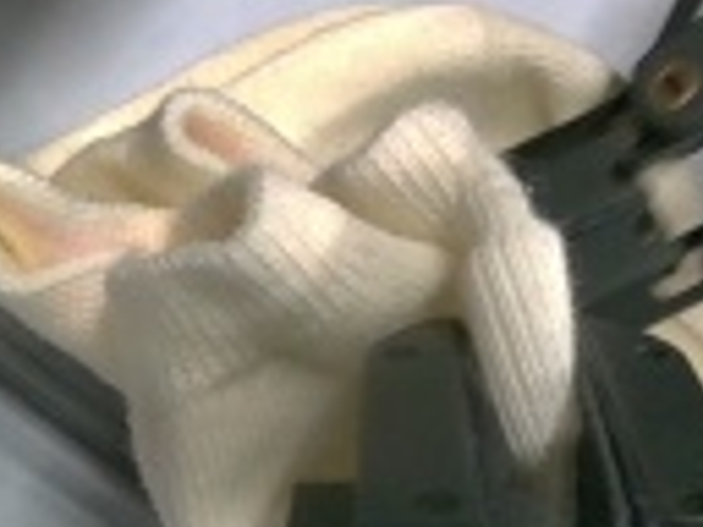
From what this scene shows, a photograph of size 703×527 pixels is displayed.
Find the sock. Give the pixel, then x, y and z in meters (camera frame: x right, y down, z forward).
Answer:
(282, 266), at (-0.005, 0.000, 0.094)

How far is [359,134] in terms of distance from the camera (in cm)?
14.4

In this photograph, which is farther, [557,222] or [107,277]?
[557,222]

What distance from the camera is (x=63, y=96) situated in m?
0.156

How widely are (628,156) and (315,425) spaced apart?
5.6 centimetres

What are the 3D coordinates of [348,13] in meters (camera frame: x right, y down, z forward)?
(0.000, -0.031, 0.153)

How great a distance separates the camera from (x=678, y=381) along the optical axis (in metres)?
0.090

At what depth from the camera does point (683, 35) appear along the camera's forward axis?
13.6 centimetres

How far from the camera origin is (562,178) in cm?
13.8

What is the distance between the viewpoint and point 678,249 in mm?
134

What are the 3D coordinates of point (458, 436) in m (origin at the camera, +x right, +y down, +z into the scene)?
(0.008, 0.012, 0.083)

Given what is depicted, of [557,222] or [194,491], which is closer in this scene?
[194,491]

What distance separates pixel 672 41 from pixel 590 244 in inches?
0.98

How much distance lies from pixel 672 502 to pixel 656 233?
0.065 metres

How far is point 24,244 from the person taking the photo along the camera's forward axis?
104 millimetres

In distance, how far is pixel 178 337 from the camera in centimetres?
9.8
